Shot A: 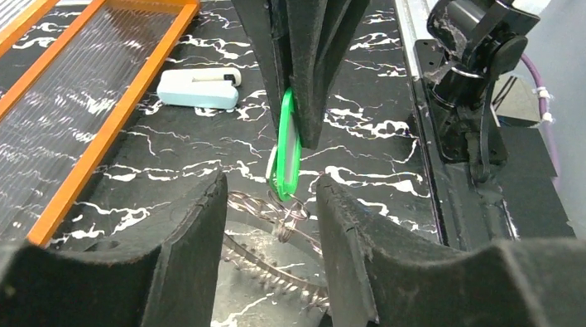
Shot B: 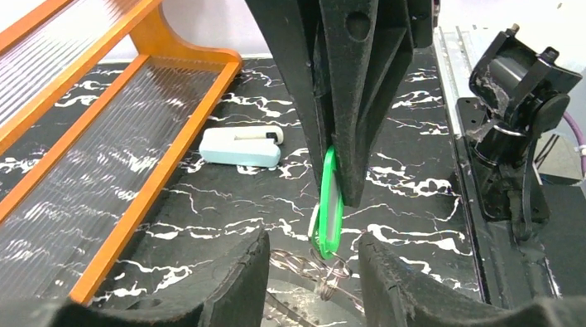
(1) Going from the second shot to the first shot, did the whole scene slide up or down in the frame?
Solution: up
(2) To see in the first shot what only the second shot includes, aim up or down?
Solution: up
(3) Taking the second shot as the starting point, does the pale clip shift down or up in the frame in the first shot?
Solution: up
